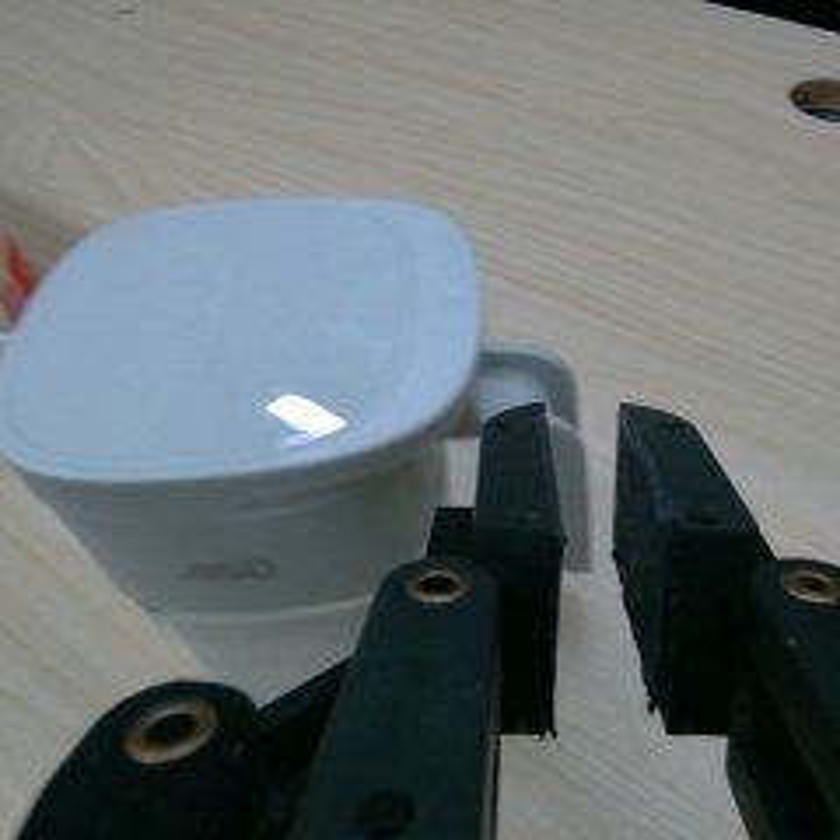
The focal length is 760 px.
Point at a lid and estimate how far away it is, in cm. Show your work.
Position in the image: (246, 341)
Edges: (4, 353), (479, 325)
Apparent size = sqrt((479 - 4)^2 + (353 - 325)^2) = 476 px
Physical size ≈ 8.6 cm
Distance = focal length * physical size / apparent size = 760 * 8.6 / 476 = 13.7 cm
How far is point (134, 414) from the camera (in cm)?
12.7
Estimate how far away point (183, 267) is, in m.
0.15
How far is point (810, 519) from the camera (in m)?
0.24
